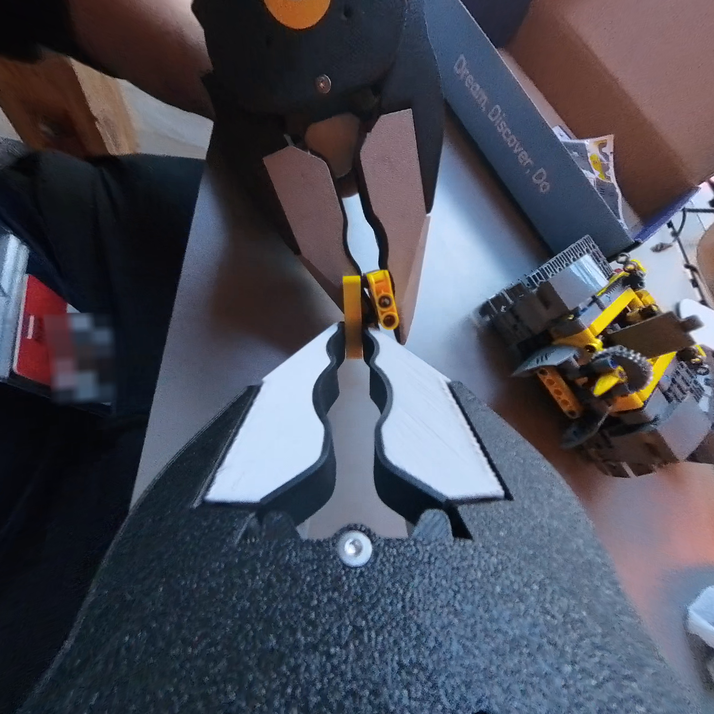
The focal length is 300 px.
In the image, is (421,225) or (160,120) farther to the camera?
(160,120)

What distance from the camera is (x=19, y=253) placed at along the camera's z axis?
0.497 ft

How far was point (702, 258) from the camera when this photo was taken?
0.291 meters

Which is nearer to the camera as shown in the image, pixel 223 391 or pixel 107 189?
pixel 223 391

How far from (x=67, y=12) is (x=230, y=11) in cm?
16.9

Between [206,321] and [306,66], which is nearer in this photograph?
[306,66]

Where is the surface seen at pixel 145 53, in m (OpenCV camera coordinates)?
(-0.128, -0.183, 0.181)

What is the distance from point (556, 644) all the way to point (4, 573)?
26.3cm

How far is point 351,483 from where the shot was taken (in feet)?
0.546

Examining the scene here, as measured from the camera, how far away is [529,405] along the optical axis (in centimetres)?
23.0

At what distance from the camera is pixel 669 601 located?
0.219 meters

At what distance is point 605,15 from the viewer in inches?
14.03

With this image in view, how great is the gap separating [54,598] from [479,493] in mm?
244

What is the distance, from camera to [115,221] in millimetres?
254

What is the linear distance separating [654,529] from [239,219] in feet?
1.263

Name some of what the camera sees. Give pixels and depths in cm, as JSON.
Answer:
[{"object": "grey-blue box", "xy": [533, 147], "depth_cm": 26.9}, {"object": "holed beam", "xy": [385, 304], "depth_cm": 12.4}, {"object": "thin yellow link", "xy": [352, 305], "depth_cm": 13.6}]

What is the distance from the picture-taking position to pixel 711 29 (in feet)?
1.056

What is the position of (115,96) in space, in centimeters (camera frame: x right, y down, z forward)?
(-60.3, -65.0, 74.8)
